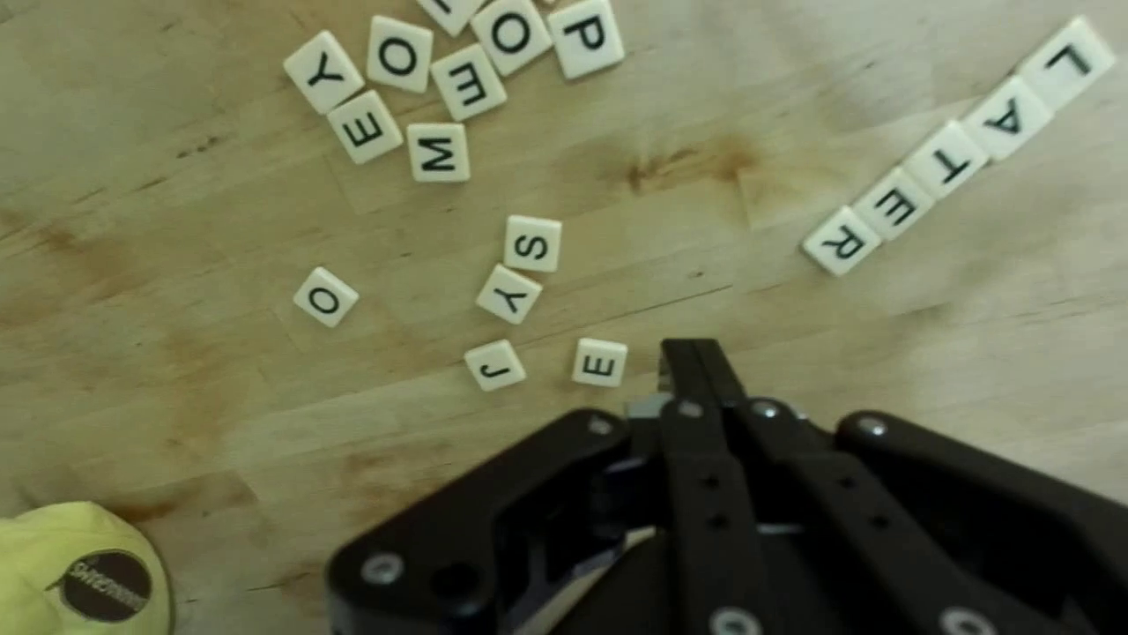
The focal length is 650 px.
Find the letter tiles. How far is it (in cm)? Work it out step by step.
Pixel: (534, 242)
Endpoints: (505, 240), (558, 247)
Size in pixels = sqrt((558 - 505)^2 + (247 - 240)^2) = 53 px
True size: about 1.9 cm
Distance from the camera = focal length * true size / size in pixels = 650 * 1.9 / 53 = 23.3 cm
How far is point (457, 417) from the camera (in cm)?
27.3
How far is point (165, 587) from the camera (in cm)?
33.7
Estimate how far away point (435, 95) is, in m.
0.207
